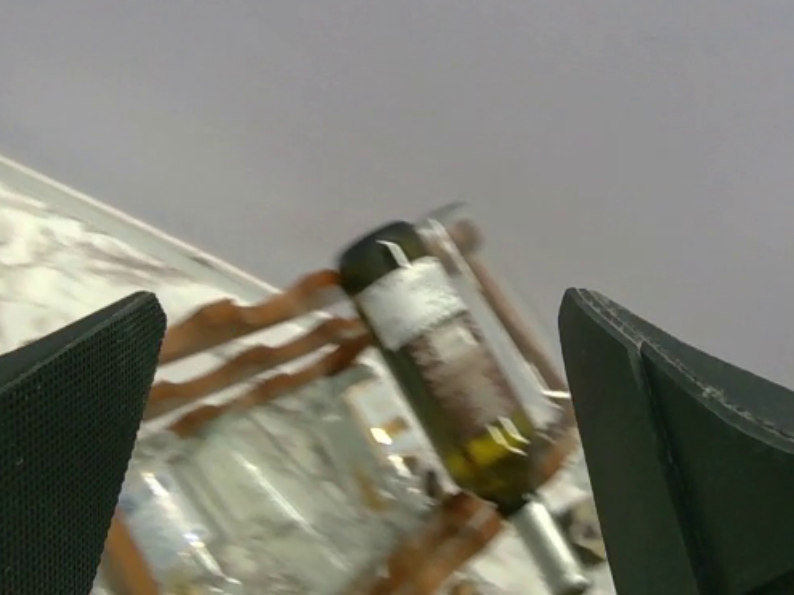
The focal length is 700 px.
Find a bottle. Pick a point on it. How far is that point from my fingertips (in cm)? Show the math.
Where the fingertips would meet: pixel (359, 306), depth: about 14.9 cm
Bottle: pixel (459, 393), depth: about 47.5 cm
Forward = object depth - fingertip depth = 47.5 - 14.9 = 32.6 cm
Right of the fingertips: about 5.3 cm
Down from the fingertips: about 10.1 cm
Total distance = sqrt(forward^2 + right^2 + down^2) = sqrt(32.6^2 + 5.3^2 + 10.1^2) = 34.5 cm
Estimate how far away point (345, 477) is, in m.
0.73
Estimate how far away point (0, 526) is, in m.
0.09
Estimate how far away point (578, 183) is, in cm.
71.8
